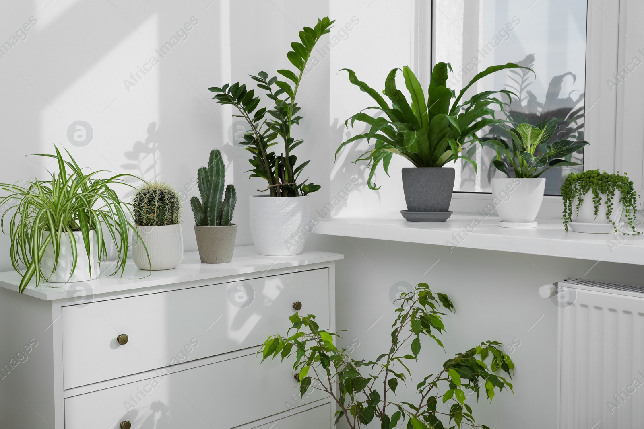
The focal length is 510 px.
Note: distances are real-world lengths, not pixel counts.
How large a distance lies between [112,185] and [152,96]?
315 millimetres

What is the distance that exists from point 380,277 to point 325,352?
0.33 meters

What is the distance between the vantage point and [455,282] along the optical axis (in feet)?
5.19

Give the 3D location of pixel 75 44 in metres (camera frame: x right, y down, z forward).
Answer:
(-0.73, -0.50, 1.49)

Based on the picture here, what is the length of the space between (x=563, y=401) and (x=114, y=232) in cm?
123

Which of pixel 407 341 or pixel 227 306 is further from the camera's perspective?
pixel 407 341

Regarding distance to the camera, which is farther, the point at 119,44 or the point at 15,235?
the point at 119,44

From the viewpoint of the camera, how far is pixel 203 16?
1756 mm

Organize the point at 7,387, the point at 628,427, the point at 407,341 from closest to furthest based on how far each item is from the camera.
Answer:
1. the point at 628,427
2. the point at 7,387
3. the point at 407,341

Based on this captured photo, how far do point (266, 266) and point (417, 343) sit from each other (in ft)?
1.57

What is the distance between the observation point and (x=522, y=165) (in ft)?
4.39

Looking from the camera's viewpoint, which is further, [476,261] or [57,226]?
[476,261]

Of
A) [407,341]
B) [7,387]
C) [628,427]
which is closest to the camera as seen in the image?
[628,427]

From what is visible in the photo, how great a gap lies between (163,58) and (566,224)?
131cm

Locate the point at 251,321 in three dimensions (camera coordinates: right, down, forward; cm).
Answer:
(-20, 31, 147)

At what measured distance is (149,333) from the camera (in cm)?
127

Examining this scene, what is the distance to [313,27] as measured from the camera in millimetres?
1826

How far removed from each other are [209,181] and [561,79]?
1.12 metres

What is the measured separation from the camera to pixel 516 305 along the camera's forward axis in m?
1.43

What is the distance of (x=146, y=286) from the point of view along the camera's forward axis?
1.25 metres

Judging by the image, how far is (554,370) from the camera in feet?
4.44

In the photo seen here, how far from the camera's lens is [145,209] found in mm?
1360

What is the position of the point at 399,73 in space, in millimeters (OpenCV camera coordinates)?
(294, -537, 1928)
